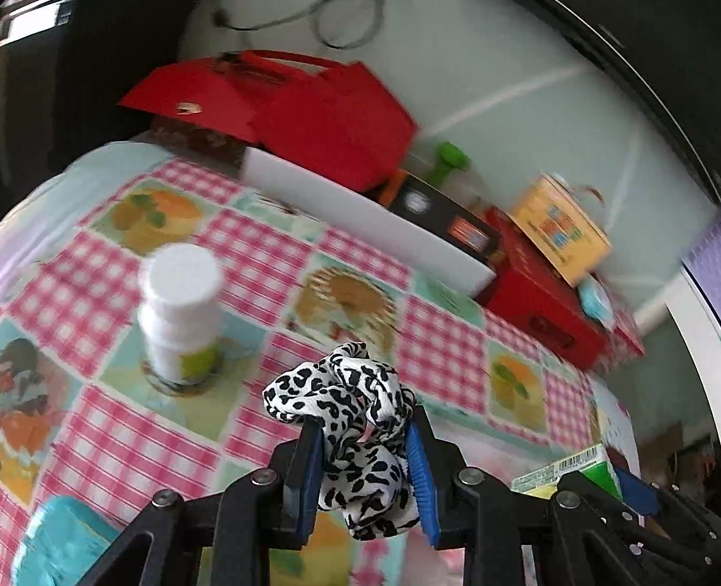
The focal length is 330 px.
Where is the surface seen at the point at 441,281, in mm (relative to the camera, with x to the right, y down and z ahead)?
(121, -18, 480)

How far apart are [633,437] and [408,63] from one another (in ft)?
2.857

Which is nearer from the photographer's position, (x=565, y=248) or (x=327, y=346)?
(x=327, y=346)

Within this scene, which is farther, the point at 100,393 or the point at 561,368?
the point at 561,368

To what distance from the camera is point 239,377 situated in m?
0.244

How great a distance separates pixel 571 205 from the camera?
1.723 feet

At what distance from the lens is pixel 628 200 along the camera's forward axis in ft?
1.874

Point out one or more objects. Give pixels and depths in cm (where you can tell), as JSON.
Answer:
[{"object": "teal soft pack", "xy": [60, 553]}, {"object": "checked tablecloth", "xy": [97, 440], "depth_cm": 15.8}, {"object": "white-capped bottle", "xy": [180, 312], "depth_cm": 15.7}, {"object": "black-and-white leopard-print scrunchie", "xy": [351, 414], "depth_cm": 11.1}]

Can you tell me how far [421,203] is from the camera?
43.2 centimetres

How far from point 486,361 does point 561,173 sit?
1.681 ft

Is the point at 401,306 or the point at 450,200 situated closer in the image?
the point at 401,306

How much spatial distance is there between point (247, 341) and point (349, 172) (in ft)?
0.882

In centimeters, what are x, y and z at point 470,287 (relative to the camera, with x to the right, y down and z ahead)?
(16.7, -1.1, 48.1)

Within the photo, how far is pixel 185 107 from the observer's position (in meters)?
0.414

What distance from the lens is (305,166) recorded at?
1.410 feet

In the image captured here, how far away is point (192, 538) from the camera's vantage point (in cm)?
5.5

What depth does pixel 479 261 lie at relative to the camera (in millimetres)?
466

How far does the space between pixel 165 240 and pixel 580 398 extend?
0.616 metres
